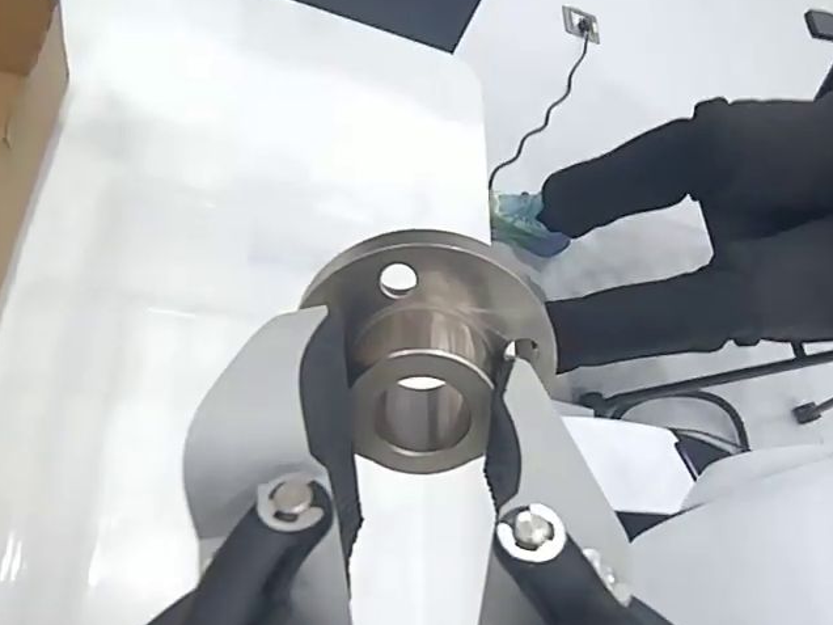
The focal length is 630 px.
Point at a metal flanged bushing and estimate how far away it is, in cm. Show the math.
Pixel: (432, 312)
Opposite edges: (350, 376), (541, 305)
Size in pixels = sqrt((541 - 350)^2 + (376 - 305)^2) = 204 px
True size ≈ 4.0 cm
Depth = focal length * true size / size in pixels = 630 * 4.0 / 204 = 12.4 cm
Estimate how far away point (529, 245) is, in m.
1.422
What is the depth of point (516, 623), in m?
0.088
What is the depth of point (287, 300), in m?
0.381
